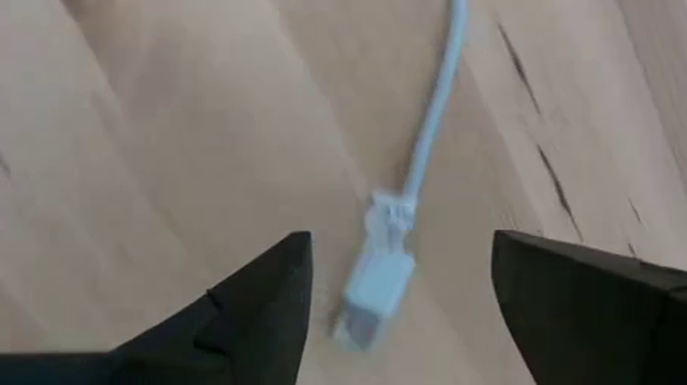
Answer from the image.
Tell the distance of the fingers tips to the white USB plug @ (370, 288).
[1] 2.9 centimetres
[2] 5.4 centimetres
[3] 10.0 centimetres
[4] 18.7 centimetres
[1] 2.9 centimetres
